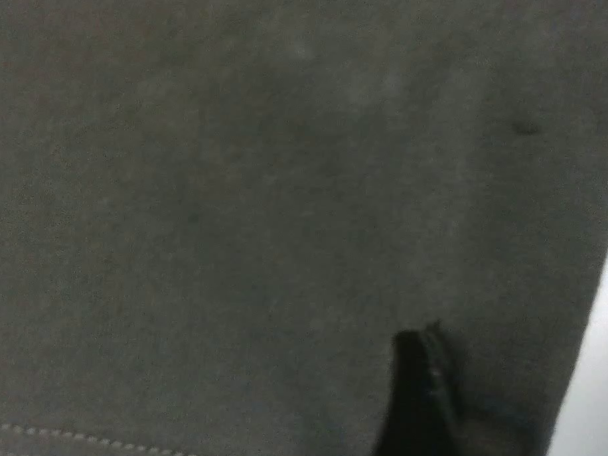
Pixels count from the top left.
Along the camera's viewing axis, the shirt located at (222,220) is 116 mm out.
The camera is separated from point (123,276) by 119 mm.
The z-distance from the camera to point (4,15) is 99 mm.
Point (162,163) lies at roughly 114 mm from the camera.
